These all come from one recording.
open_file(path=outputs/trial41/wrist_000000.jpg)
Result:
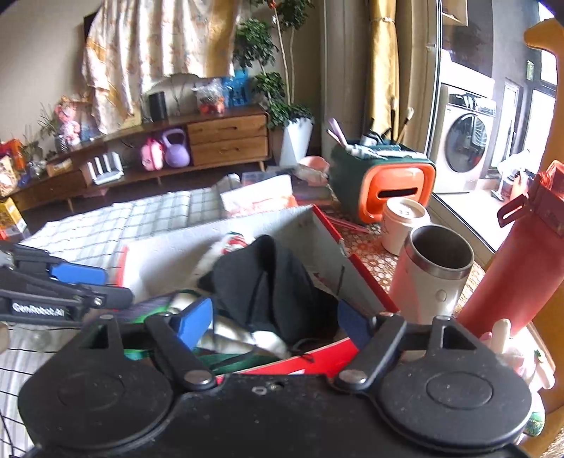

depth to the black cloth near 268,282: 0.260m.
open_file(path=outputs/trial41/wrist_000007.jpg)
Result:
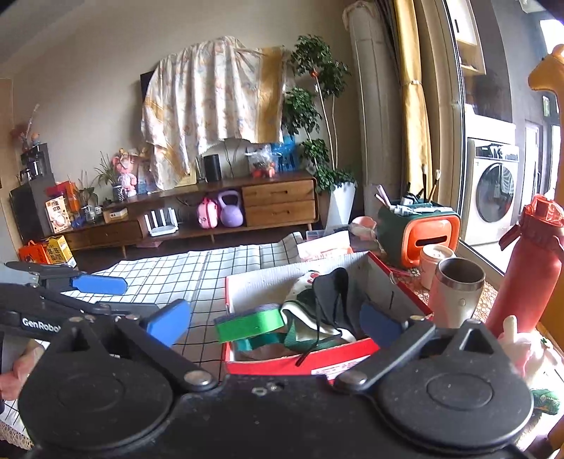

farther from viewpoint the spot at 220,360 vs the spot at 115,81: The spot at 115,81.
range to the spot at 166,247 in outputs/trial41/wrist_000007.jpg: 1.973m.
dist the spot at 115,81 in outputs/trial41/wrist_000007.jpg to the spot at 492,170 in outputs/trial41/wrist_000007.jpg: 3.013m.
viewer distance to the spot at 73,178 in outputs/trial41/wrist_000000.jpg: 1.401m.
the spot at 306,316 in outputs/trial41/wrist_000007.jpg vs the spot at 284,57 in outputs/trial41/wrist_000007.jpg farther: The spot at 284,57 in outputs/trial41/wrist_000007.jpg.
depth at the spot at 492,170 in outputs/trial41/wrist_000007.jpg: 1.343m.
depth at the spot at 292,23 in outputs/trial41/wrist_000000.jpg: 1.191m.
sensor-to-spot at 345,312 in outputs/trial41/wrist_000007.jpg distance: 0.336m.
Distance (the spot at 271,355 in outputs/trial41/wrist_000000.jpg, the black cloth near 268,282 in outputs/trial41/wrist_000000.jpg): 0.078m.
